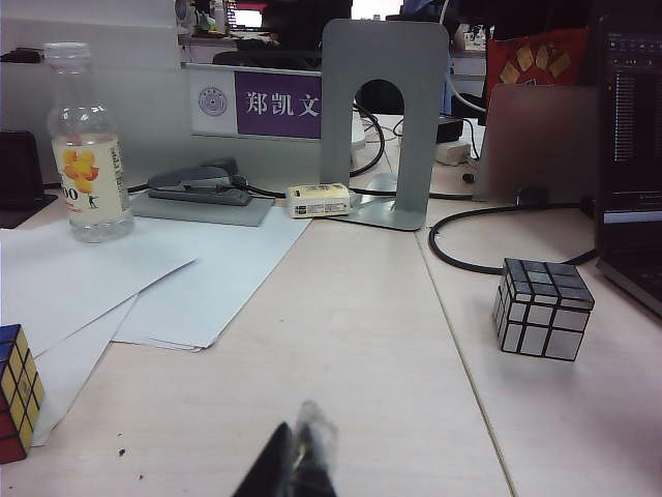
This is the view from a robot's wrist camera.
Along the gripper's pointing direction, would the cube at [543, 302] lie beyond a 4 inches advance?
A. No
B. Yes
B.
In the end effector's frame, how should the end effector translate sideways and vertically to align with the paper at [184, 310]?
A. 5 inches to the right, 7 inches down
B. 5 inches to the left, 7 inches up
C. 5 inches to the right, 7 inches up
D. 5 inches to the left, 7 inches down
D.
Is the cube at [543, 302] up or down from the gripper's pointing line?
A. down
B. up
A.
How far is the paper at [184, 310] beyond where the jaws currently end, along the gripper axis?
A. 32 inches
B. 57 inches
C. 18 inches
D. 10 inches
D.
